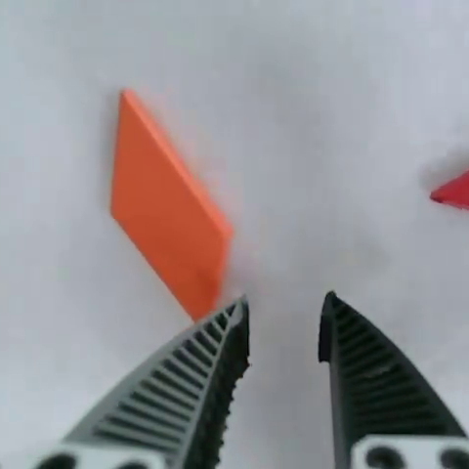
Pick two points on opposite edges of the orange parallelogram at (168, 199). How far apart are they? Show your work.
Real span ≈ 2.8 cm
Opposite edges: (125, 231), (196, 179)
Span in pixels = √((196 − 125)² + (231 − 179)²) = 88 px
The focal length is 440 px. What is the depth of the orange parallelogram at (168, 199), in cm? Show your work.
Depth = focal length × real span / span in pixels = 440 × 2.8 / 88 = 14.0 cm
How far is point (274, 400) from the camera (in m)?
0.154
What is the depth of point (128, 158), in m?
0.129
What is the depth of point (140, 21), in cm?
12.1
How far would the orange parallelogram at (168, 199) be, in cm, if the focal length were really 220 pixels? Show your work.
Depth = focal length × real span / span in pixels = 220 × 2.8 / 88 = 7.0 cm
